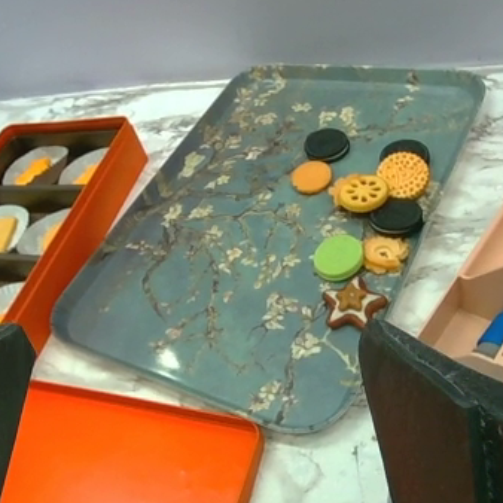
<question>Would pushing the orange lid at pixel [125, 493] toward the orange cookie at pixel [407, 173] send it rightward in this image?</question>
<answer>Yes.</answer>
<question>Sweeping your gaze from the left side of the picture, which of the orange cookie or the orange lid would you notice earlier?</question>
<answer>The orange lid.</answer>
